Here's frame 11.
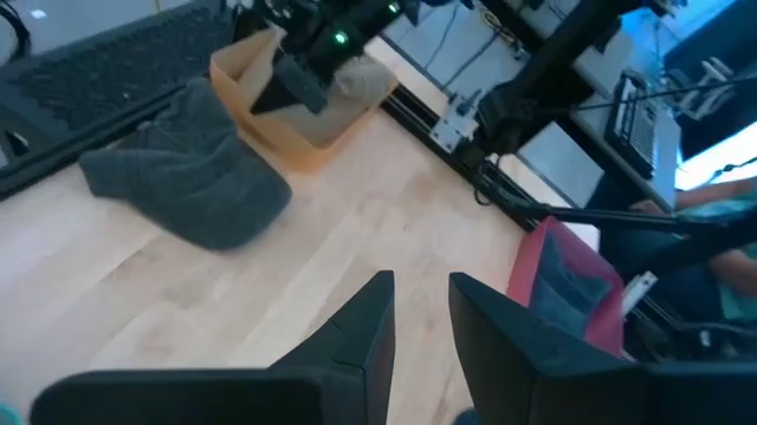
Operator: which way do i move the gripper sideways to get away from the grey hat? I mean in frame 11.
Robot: Right.
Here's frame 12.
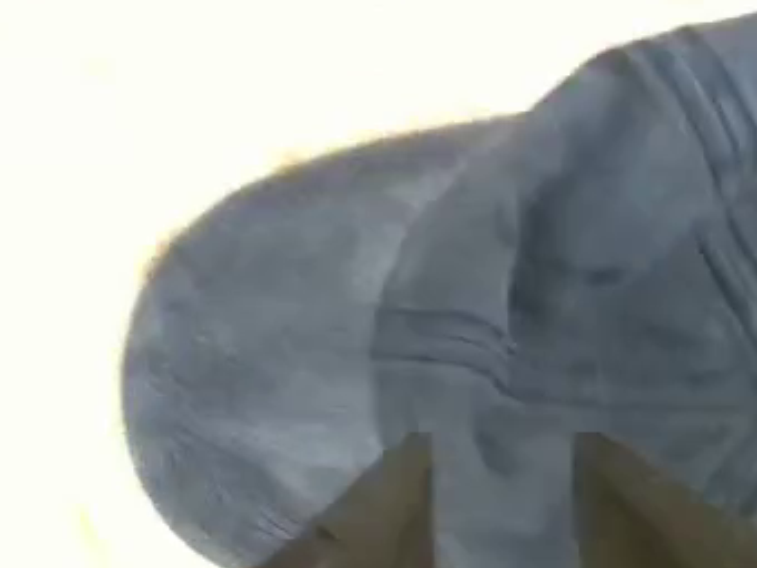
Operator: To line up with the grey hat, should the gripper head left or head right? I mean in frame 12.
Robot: Right.
